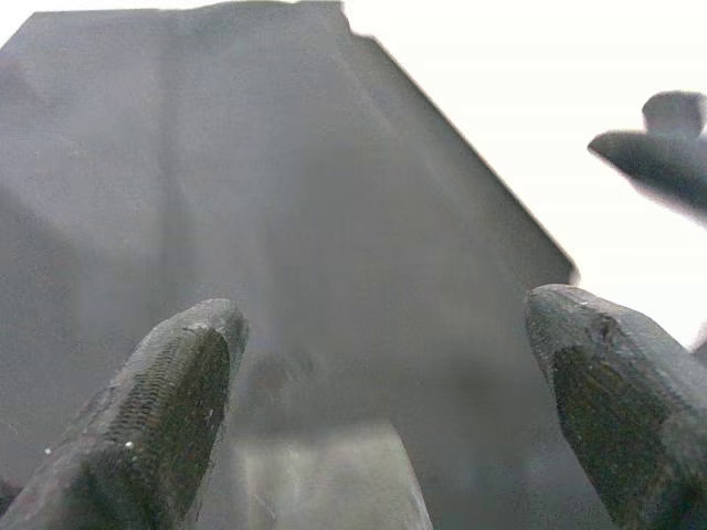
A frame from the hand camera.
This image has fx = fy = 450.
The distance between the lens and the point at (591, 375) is 7.4 cm.
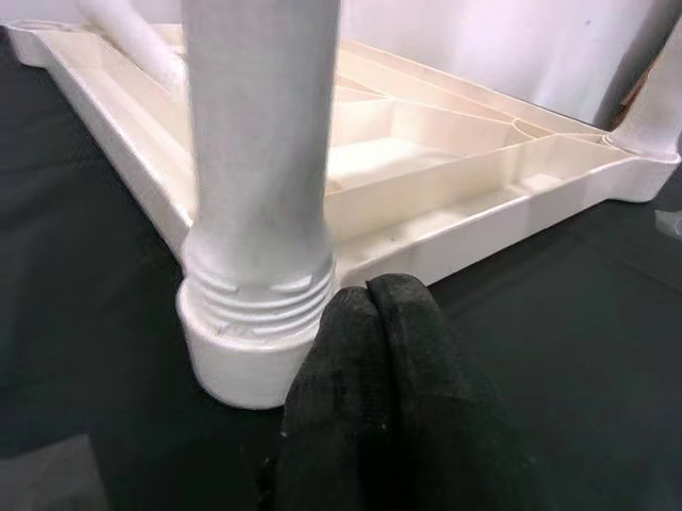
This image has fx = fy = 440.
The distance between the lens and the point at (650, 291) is 21.6 cm.
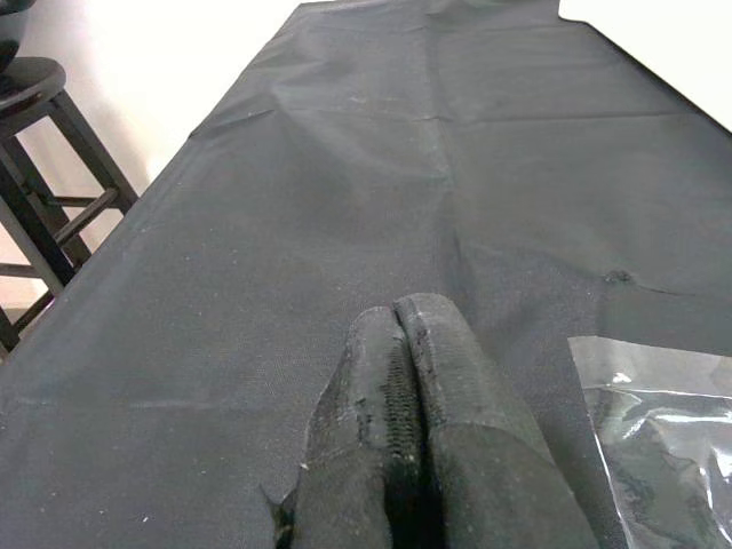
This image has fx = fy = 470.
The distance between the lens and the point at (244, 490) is 15.1 cm.
